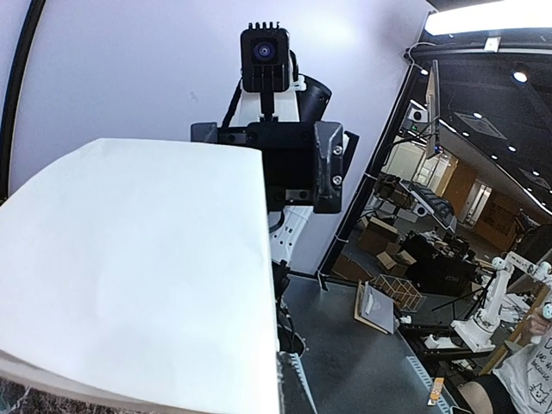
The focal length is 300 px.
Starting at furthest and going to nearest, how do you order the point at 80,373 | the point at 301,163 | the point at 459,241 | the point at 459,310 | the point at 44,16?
1. the point at 459,241
2. the point at 459,310
3. the point at 44,16
4. the point at 301,163
5. the point at 80,373

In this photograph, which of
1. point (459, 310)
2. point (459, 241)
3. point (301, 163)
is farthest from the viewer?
point (459, 241)

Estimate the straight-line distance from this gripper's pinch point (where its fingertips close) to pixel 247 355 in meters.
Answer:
0.038

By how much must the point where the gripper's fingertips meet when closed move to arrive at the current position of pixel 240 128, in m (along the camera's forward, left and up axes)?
(0.138, 0.025, 0.118)

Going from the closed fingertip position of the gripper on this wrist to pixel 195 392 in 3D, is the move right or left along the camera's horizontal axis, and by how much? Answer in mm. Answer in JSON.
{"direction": "left", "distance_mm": 18}

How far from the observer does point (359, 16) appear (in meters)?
0.633

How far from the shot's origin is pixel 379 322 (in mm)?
767

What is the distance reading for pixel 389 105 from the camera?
0.736 m

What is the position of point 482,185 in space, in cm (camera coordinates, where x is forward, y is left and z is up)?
(420.1, -370.1, 38.7)

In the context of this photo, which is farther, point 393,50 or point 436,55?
point 393,50

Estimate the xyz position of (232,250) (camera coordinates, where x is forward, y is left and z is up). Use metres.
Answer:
(0.084, 0.010, -0.012)

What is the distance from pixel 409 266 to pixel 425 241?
1.276 feet

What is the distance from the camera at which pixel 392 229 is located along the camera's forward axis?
3708 millimetres

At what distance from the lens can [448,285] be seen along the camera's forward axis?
3.254 metres

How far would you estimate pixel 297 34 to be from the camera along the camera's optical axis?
63.3cm

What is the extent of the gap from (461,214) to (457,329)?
4.480 m

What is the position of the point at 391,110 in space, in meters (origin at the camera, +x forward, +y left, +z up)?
(0.742, -0.338, 0.269)

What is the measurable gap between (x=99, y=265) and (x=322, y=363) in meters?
0.599

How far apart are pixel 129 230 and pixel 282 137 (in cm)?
15.7

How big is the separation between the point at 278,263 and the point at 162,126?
1.384ft

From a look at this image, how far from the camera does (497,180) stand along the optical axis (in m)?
4.112

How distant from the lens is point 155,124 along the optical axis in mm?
662

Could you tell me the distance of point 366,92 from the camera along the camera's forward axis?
0.714m

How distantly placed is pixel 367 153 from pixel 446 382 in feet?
2.188

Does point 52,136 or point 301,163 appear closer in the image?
point 301,163

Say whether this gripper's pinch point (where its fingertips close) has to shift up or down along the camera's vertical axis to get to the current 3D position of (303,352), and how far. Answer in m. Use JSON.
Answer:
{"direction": "down", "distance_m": 0.249}

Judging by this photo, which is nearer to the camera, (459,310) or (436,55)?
(436,55)
